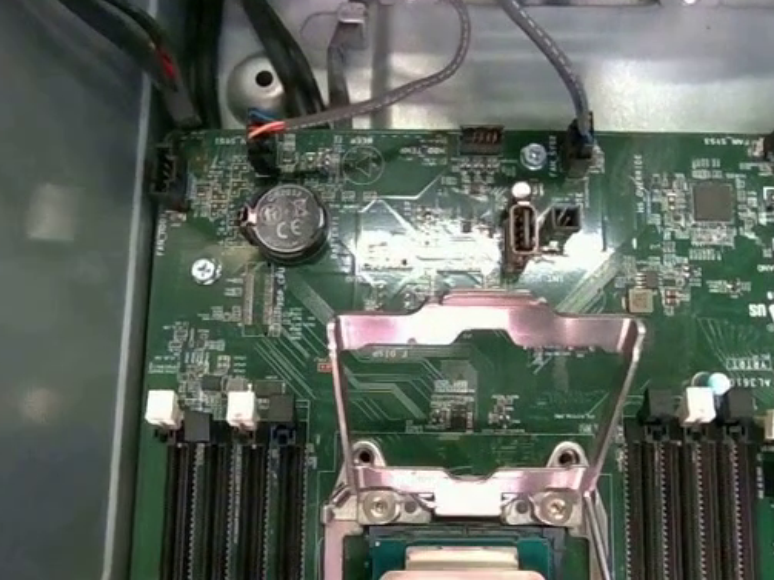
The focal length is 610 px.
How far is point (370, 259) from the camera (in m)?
0.17
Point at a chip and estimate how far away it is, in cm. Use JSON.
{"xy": [711, 196], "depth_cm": 17.7}
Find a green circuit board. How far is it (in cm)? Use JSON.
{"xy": [667, 234], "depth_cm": 17.6}
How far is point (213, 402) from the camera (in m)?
0.17
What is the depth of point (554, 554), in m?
0.16
